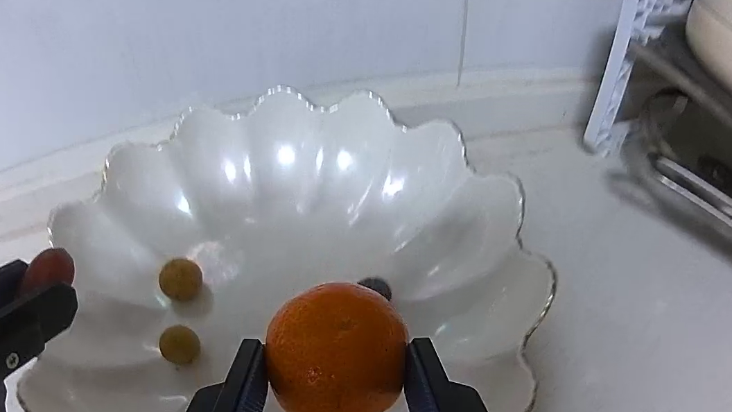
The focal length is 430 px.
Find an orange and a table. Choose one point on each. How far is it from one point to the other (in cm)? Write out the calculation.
Orange: pixel (337, 362), depth ≈ 11.0 cm
Table: pixel (642, 334), depth ≈ 22.6 cm
Difference across the image ≈ 20.7 cm
Depth difference = 22.6 − 11.0 = 11.6 cm
Total distance = √(difference across the image² + depth difference²) = √(20.7² + 11.6²) = 23.7 cm
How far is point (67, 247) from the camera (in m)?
0.232
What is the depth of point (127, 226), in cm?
26.9
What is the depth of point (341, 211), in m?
0.295
